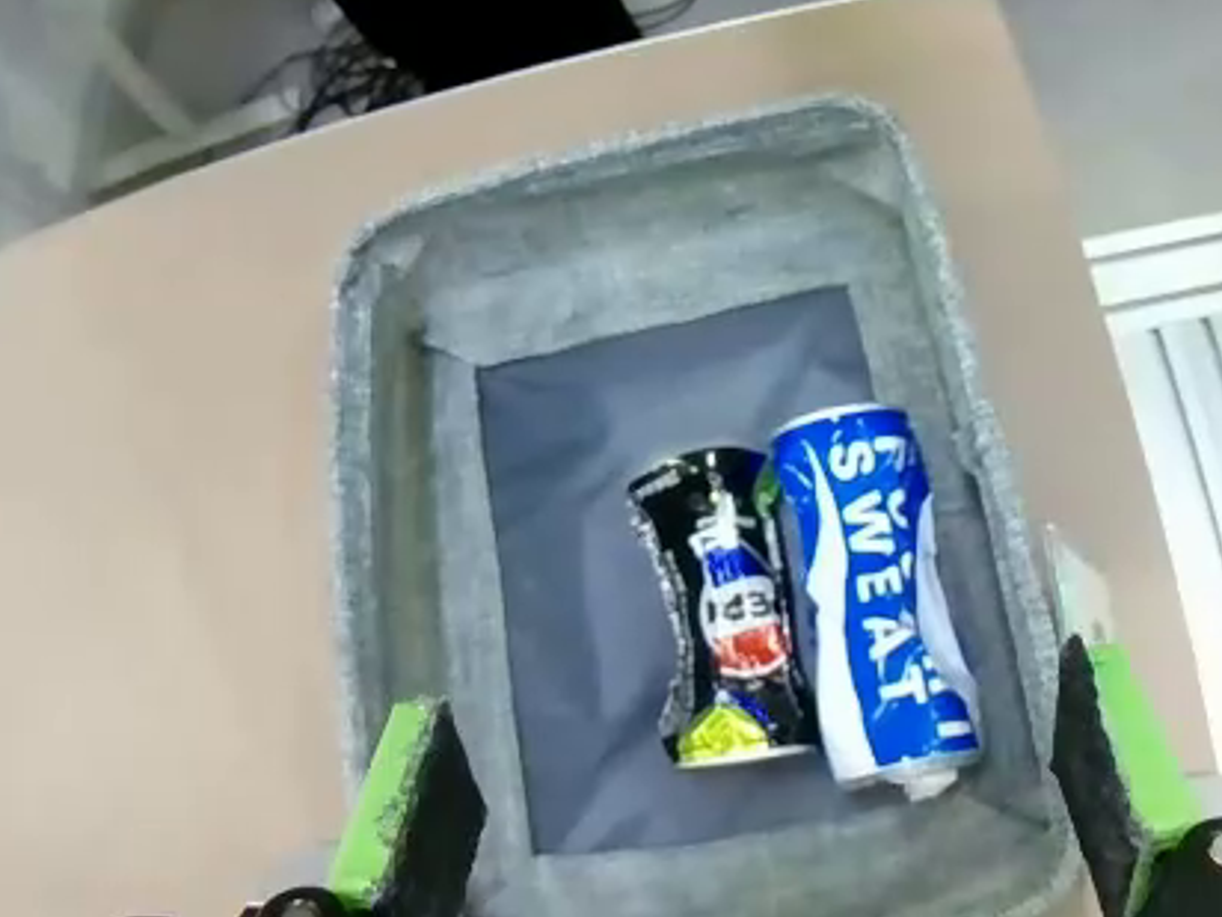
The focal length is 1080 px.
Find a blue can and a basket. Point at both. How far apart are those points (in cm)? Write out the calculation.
Blue can: at (879, 633), depth ≈ 33.9 cm
Basket: at (648, 215), depth ≈ 42.8 cm
Offset across the image ≈ 17.0 cm
Depth offset = 42.8 - 33.9 = 8.9 cm
Straight-line distance = sqrt(offset across the image^2 + depth offset^2) = sqrt(17.0^2 + 8.9^2) = 19.2 cm
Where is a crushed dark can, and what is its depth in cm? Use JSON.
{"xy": [725, 612], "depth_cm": 35.2}
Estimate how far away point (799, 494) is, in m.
0.369
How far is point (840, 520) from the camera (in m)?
0.360
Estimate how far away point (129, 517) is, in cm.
46.9
